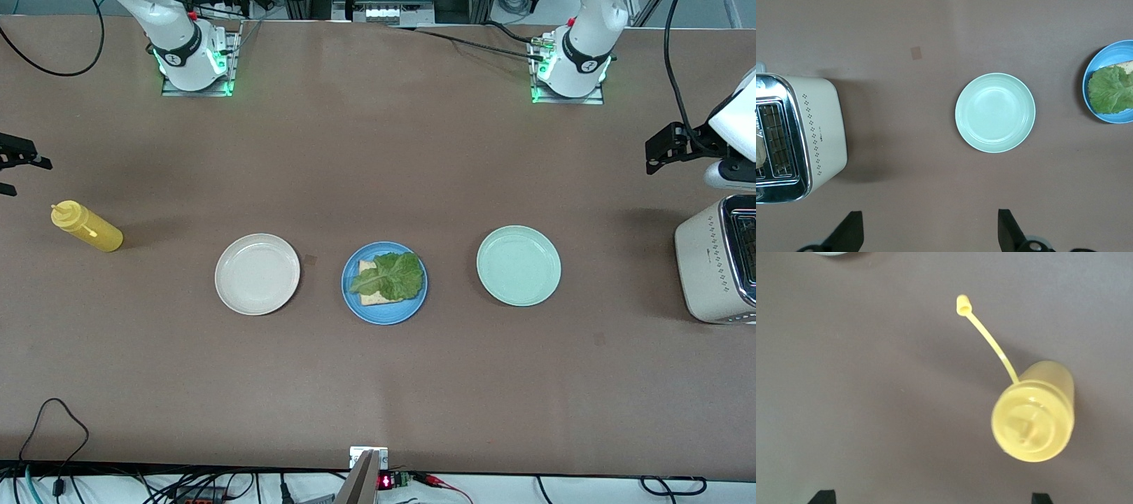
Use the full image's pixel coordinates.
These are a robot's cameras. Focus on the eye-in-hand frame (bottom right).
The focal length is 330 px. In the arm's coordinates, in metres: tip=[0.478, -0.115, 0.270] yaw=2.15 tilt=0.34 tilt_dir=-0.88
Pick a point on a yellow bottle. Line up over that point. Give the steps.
Yellow bottle: at (1033, 421)
Spot straight below the gripper: (1019, 393)
Error right in the picture ≈ 0.035 m
Error up in the picture ≈ 0.014 m (measured in the arm's xy plane; from this camera angle, the point appears below the landing spot)
Picture right, in the arm's axes = (cos(yaw), sin(yaw)) = (cos(2.15), sin(2.15)) = (-0.547, 0.837)
Picture up, in the arm's axes = (-sin(yaw), cos(yaw)) = (-0.837, -0.547)
Move = error right × picture right + error up × picture up = 0.035 × (-0.547, 0.837) + 0.014 × (-0.837, -0.547) = (-0.031, 0.022) m
Target = tip + move = (0.478, -0.115) + (-0.031, 0.022) = (0.447, -0.093) m
Length of the move = √((-0.031)² + 0.022²) = 0.038 m
Lined up to begin with (within 0.02 m)? 0.038 ≥ 0.02, so no
